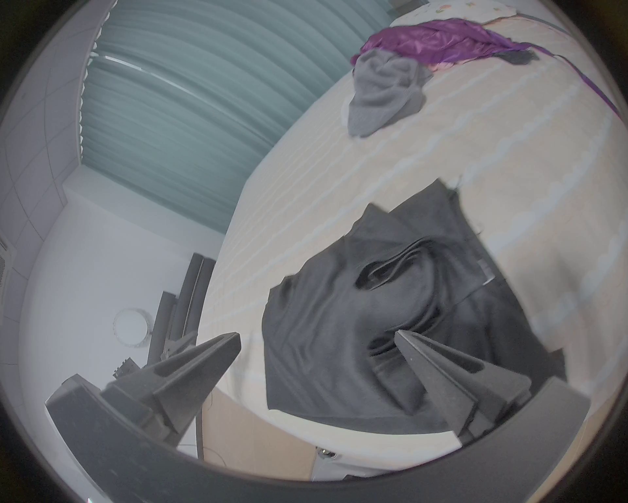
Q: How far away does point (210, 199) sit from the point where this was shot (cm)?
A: It's roughly 190.5 centimeters from the lens.
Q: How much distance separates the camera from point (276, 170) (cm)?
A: That's 70.8 centimeters.
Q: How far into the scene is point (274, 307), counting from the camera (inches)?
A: 10.6 inches, roughly.
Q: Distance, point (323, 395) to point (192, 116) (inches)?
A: Around 78.4 inches, point to point.
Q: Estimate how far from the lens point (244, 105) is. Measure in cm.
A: I'd estimate 109.1 centimeters.
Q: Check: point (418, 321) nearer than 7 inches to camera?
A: Yep.
